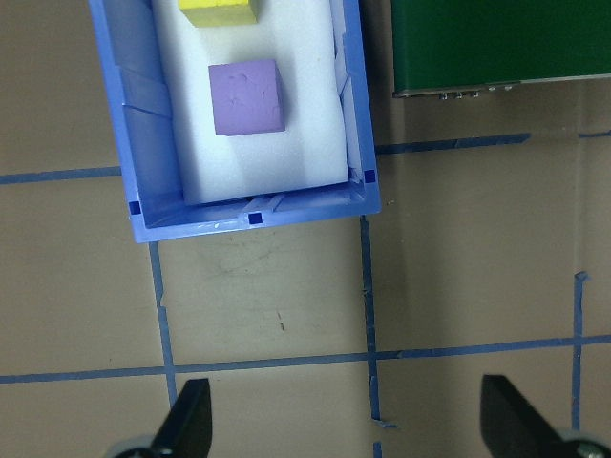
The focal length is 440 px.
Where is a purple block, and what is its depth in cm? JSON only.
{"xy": [246, 97], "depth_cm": 39.5}
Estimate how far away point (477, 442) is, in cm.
54.9
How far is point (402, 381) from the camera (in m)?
0.54
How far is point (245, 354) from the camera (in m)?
0.53
